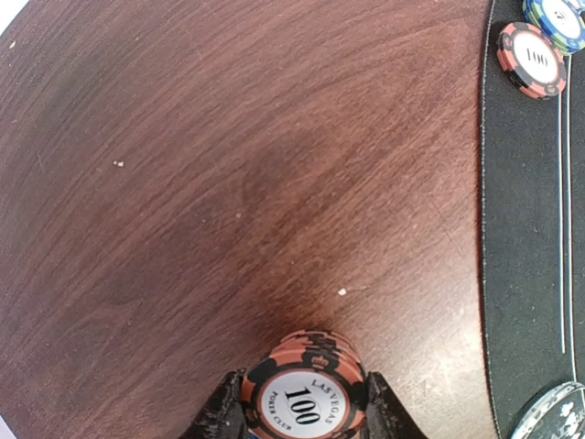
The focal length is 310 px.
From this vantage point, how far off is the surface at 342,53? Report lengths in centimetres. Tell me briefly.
Somewhere near 11.6 cm.
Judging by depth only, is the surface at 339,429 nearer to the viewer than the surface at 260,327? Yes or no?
Yes.
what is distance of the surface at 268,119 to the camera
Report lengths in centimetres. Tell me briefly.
That's 11.8 cm.
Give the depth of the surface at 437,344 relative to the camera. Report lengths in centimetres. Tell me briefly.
I'd estimate 11.1 cm.
